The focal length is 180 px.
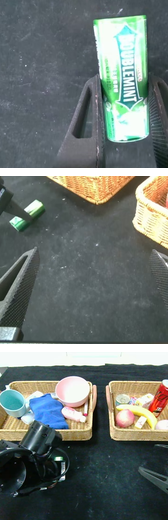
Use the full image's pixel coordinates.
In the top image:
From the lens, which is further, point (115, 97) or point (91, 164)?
point (115, 97)

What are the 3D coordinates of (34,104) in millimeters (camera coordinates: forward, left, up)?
(135, 35, -15)

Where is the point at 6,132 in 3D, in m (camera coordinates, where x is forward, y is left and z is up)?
(0.144, 0.057, -0.037)

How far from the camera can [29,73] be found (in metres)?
0.128

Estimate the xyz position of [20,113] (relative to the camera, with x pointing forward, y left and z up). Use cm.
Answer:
(13.8, 4.6, -2.1)

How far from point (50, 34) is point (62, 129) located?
7.1 centimetres

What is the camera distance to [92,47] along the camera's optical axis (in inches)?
4.73

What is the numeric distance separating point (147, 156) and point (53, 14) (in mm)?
132

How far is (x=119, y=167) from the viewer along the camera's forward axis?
0.496 ft

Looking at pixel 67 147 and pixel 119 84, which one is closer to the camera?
pixel 67 147

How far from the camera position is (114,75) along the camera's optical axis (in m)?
0.105

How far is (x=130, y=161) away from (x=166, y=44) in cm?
10.0

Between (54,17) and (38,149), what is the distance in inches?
3.97

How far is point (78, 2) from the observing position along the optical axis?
0.112 m

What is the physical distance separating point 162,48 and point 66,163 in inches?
3.71

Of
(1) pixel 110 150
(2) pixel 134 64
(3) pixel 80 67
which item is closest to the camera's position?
(2) pixel 134 64

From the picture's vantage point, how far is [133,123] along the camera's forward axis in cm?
11.4

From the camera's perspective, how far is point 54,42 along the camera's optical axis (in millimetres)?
121

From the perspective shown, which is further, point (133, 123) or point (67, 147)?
point (133, 123)

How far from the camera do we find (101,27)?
0.099 m

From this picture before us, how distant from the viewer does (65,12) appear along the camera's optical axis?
4.49 inches

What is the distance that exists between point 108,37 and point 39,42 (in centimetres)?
4.7

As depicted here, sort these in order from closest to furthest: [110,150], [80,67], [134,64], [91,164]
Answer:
[91,164]
[134,64]
[80,67]
[110,150]
